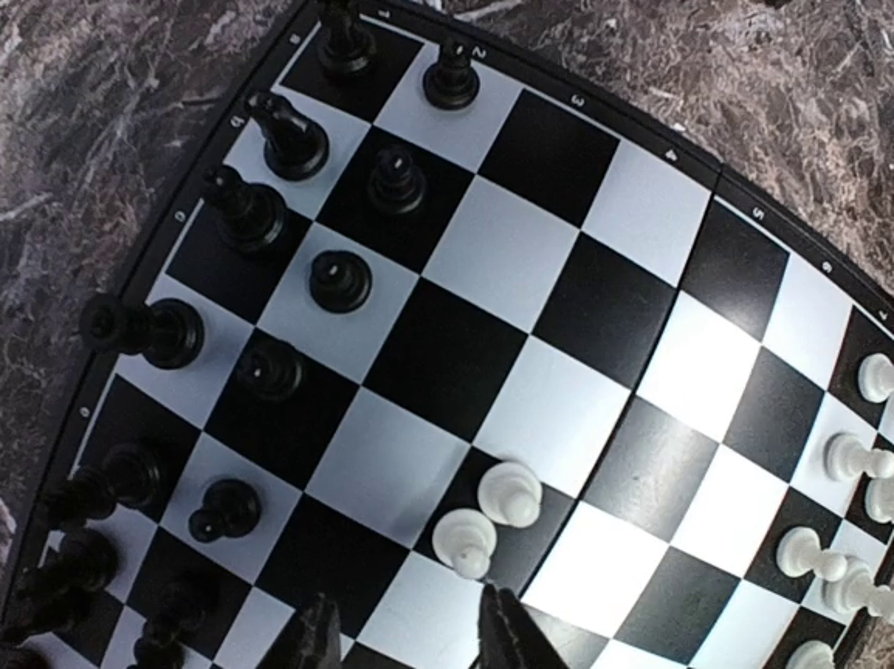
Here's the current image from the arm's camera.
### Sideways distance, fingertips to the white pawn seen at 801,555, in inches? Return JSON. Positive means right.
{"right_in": 4.6}

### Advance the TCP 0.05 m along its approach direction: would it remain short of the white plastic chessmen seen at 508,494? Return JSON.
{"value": false}

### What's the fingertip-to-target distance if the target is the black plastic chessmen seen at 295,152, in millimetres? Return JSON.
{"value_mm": 109}

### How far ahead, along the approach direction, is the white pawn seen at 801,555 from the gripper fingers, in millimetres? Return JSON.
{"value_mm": 18}

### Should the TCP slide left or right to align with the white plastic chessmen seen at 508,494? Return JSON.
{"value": "right"}

